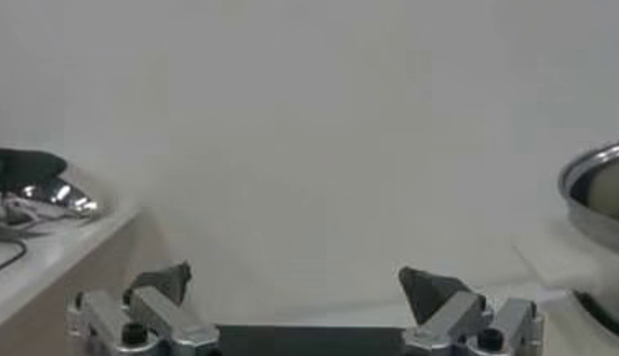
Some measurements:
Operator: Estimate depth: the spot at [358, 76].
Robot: Approximately 689 millimetres.
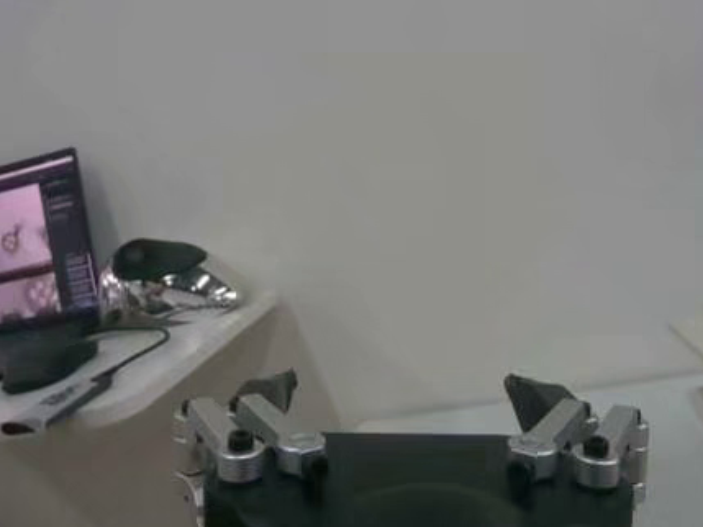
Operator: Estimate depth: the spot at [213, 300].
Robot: Approximately 712 millimetres.
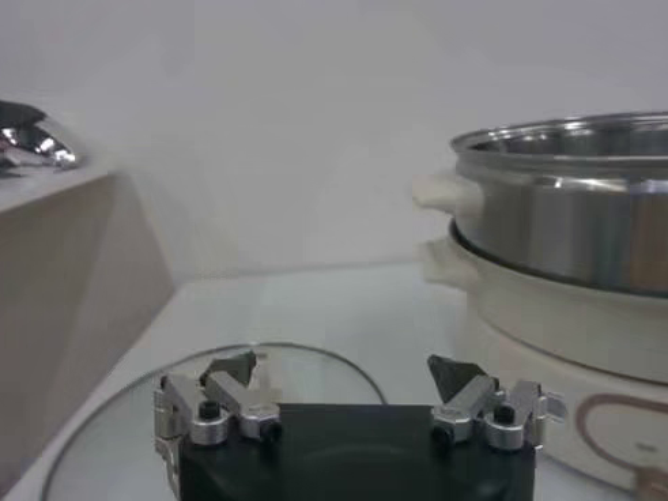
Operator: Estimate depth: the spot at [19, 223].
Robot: Approximately 733 millimetres.
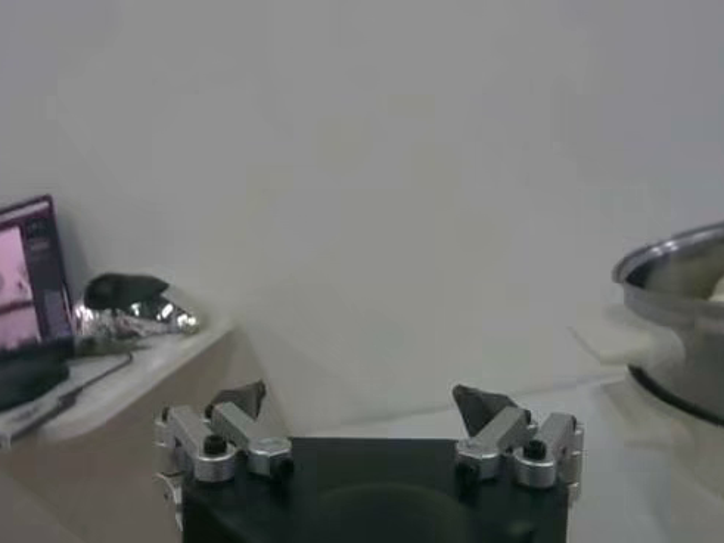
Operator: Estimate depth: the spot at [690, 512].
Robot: Approximately 339 millimetres.
